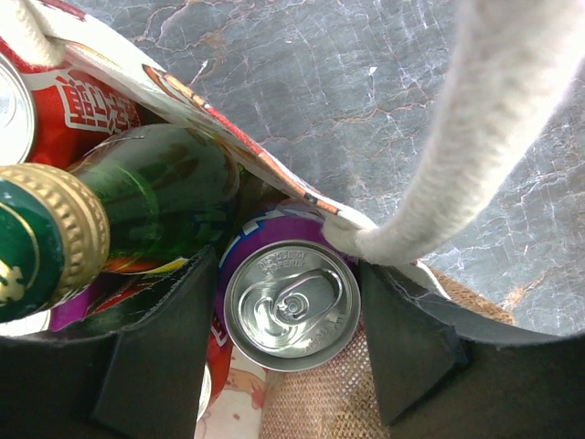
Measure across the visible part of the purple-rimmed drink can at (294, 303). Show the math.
Actual size ≈ 6.2 cm
Endpoints: (241, 229), (333, 357)
Size in pixels = sqrt((333 - 241)^2 + (357 - 229)^2) = 158 px
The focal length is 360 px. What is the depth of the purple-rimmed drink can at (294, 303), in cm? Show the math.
Distance from the camera = focal length * actual size / size in pixels = 360 * 6.2 / 158 = 14.1 cm
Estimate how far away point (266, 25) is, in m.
0.227
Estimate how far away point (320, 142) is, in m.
0.242
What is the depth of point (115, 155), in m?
0.115
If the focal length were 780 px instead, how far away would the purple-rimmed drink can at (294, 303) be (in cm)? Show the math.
Distance from the camera = focal length * actual size / size in pixels = 780 * 6.2 / 158 = 30.6 cm
